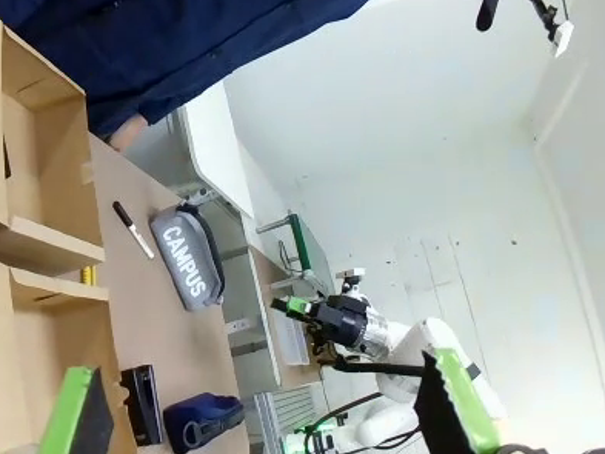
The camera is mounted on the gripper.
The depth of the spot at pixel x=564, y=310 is 347 centimetres.
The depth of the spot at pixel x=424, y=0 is 259 centimetres.
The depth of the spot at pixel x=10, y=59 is 58 centimetres.
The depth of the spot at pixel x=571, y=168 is 341 centimetres.
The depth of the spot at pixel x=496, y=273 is 363 centimetres.
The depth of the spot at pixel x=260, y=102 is 307 centimetres.
